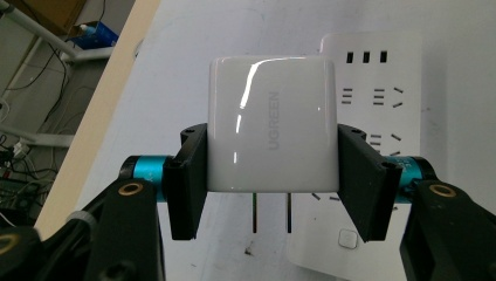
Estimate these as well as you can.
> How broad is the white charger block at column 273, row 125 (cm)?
4.2 cm
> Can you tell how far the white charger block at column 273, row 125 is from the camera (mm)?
79 mm
